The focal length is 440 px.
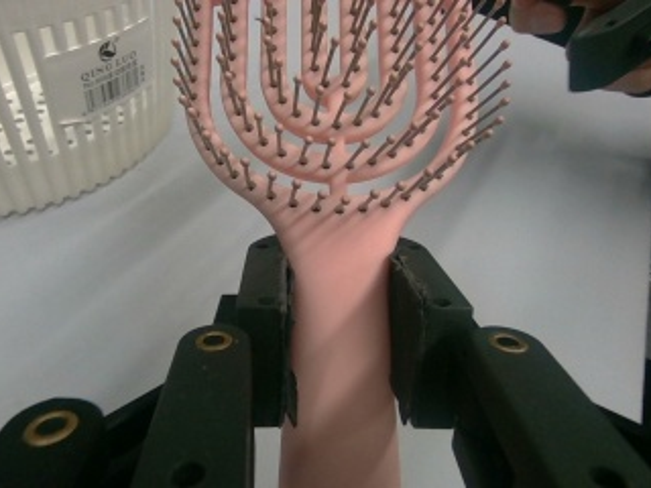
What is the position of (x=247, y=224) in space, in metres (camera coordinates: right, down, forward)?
(-0.039, -0.010, 0.218)

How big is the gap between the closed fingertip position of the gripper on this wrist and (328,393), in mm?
34

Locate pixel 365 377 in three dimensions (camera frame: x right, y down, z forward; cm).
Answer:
(0.8, 2.7, 8.9)

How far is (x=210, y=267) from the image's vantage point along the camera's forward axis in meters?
0.199

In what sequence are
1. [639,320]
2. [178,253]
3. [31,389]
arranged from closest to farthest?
[31,389]
[178,253]
[639,320]

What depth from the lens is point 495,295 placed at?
0.229 meters

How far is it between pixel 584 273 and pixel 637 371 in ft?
0.185

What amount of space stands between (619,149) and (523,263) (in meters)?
0.172

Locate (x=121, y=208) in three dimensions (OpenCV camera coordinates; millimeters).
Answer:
(-99, -17, 206)

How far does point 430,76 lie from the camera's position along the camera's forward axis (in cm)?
9.1

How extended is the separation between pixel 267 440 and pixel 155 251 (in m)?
0.096

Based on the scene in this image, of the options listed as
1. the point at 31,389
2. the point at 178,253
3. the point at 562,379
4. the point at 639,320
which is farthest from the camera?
the point at 639,320

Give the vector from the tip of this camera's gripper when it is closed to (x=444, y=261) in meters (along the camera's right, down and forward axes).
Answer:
(0.060, 0.001, 0.122)

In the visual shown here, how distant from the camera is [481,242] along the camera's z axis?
251mm

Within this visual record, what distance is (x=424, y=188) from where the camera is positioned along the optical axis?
90 millimetres

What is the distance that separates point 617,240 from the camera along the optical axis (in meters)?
0.279

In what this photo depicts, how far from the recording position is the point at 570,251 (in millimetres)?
263

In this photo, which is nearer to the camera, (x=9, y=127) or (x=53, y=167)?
(x=9, y=127)

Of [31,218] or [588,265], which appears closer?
[31,218]

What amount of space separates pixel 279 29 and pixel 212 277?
0.423ft

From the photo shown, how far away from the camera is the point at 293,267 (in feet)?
0.304

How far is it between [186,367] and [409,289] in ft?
0.138

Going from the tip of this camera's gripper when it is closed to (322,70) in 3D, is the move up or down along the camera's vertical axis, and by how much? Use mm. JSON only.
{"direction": "up", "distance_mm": 42}

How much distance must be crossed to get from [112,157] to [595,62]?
19.4 centimetres

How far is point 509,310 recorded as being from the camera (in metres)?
0.226

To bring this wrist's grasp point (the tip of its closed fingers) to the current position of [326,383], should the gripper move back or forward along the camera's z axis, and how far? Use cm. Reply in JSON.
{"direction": "back", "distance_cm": 2.6}
